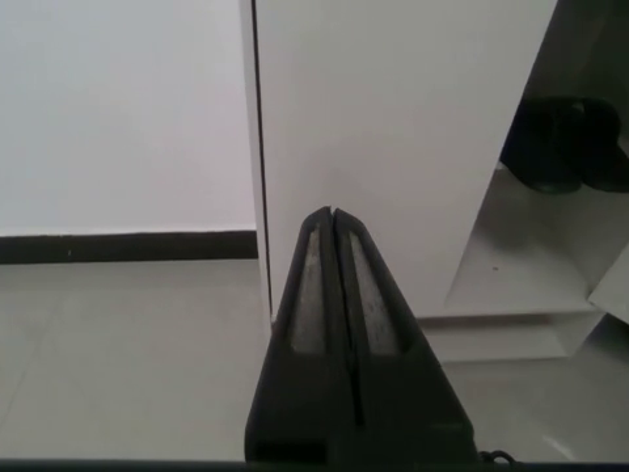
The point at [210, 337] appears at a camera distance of 27.5 in.
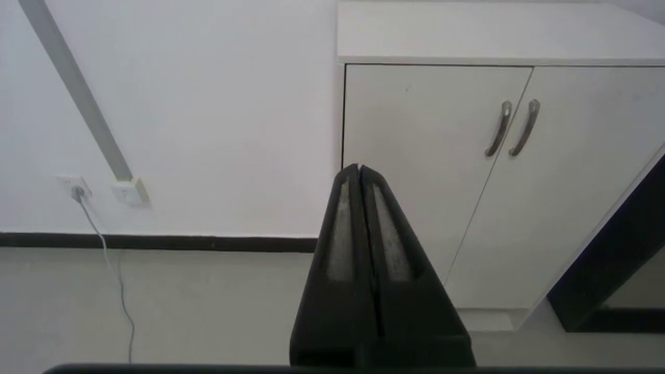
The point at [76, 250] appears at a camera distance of 42.1 in.
